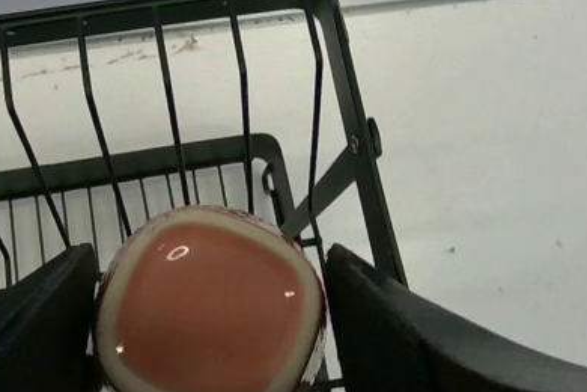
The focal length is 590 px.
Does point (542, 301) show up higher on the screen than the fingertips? no
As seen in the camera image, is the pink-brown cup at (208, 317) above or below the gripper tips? below
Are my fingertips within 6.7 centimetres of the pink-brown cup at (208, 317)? yes
